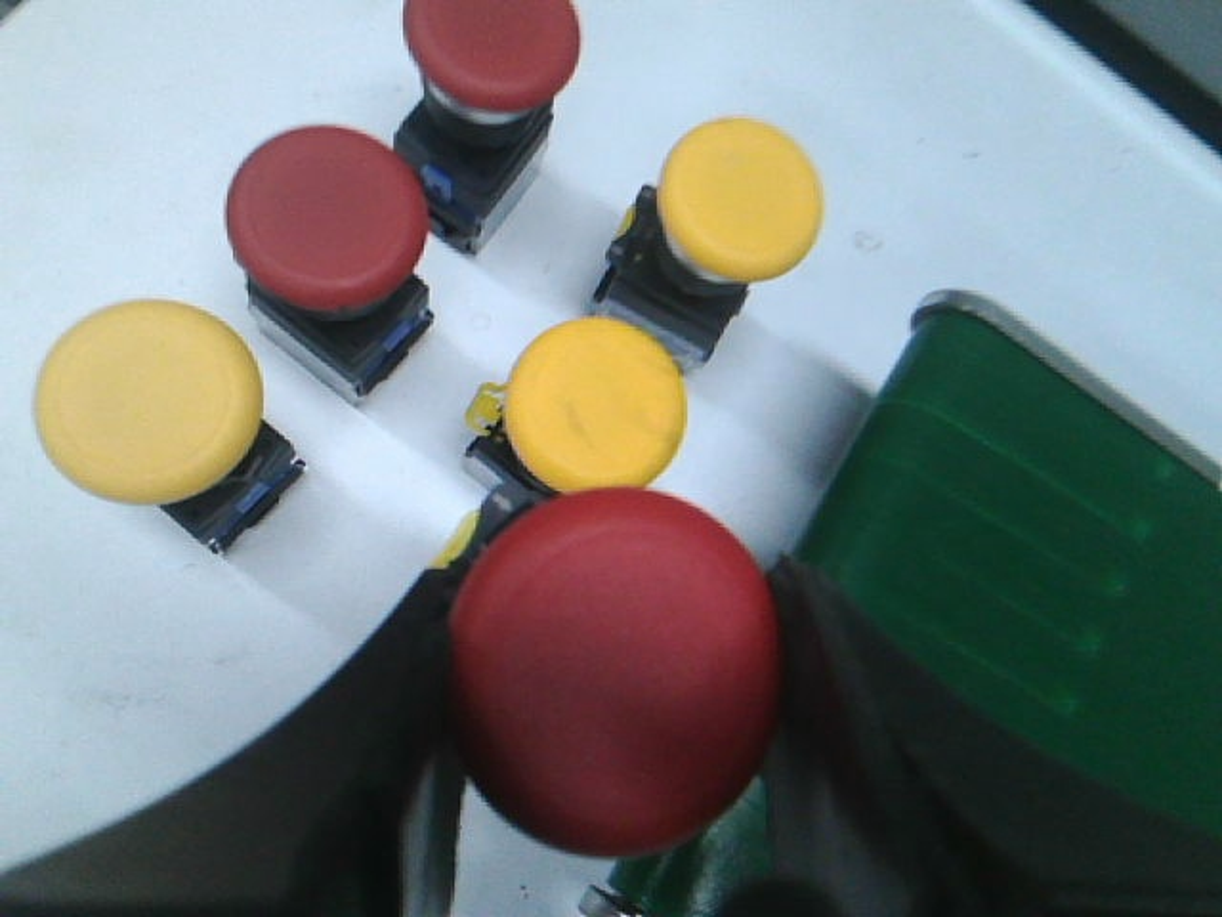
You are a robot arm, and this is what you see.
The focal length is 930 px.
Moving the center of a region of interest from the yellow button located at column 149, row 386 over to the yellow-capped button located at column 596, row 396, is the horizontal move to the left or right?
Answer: Right
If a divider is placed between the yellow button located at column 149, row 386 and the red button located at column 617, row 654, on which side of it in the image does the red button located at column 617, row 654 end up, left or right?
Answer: Right
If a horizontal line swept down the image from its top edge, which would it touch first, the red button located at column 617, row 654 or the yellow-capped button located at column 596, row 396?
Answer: The yellow-capped button
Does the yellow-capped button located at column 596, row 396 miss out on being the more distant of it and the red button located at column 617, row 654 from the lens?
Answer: No
